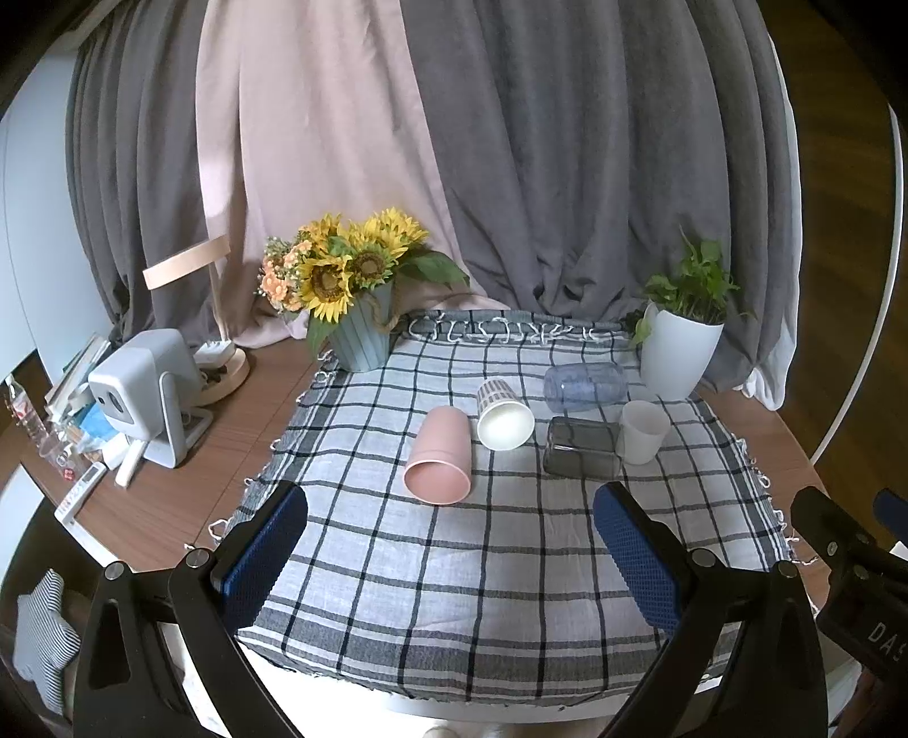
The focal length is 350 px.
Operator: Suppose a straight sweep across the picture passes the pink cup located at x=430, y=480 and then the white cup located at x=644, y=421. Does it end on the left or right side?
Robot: Right
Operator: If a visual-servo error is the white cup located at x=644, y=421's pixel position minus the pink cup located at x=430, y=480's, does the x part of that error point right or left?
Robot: Right
